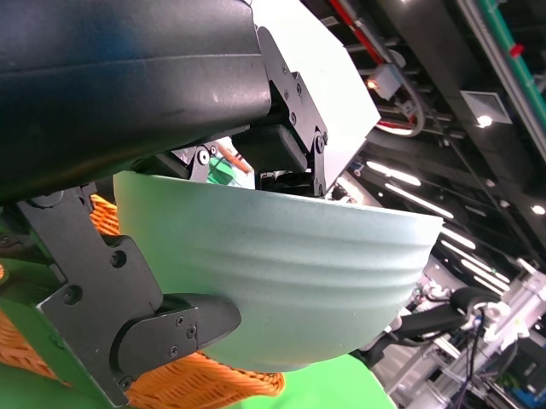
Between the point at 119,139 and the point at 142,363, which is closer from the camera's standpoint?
the point at 119,139

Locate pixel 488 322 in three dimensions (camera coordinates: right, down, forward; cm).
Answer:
(135.2, 75.7, 212.2)

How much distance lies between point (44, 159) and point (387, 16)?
4523mm

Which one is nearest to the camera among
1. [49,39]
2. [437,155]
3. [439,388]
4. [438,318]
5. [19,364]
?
[49,39]

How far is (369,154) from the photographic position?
5976mm

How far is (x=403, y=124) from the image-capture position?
17.183 ft

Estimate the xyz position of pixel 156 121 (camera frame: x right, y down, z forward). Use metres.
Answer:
(-0.030, -0.020, 0.080)

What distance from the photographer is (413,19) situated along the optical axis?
354.4 cm

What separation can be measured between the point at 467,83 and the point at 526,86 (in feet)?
2.873

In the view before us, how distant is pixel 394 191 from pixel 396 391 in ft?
12.468

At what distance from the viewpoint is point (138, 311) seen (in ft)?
0.347

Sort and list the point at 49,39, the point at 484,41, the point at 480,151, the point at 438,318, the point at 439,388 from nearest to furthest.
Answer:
the point at 49,39 → the point at 438,318 → the point at 439,388 → the point at 484,41 → the point at 480,151

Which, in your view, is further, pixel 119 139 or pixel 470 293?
pixel 470 293

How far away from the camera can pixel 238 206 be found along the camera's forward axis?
13.3 cm

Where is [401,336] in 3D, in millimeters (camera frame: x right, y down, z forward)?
(627, 675, 1695)

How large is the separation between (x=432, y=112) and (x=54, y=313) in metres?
5.115

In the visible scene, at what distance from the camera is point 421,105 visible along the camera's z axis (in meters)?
4.509

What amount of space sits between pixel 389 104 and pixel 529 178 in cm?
208.3

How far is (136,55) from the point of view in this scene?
7.6cm

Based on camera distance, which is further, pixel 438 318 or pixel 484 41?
pixel 484 41

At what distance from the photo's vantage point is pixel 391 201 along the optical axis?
609.9cm

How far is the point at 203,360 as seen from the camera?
9.78 inches

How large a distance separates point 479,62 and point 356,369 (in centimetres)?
403.1
